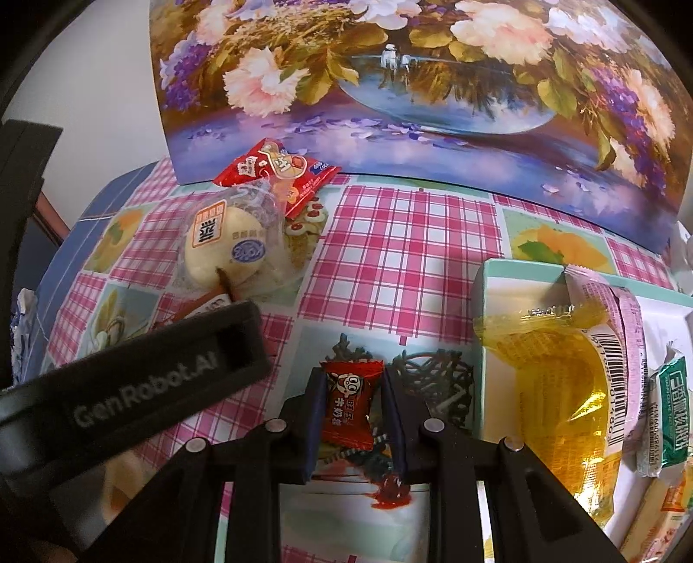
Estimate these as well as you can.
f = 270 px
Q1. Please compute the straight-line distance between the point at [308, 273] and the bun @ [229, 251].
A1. 5.2 cm

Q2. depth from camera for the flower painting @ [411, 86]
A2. 14.4 cm

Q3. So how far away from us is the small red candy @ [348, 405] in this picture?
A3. 10.6 cm

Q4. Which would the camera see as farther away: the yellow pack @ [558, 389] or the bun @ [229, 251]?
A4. The bun

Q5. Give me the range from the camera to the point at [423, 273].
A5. 15.5 cm

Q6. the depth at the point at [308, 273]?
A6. 16.5 cm

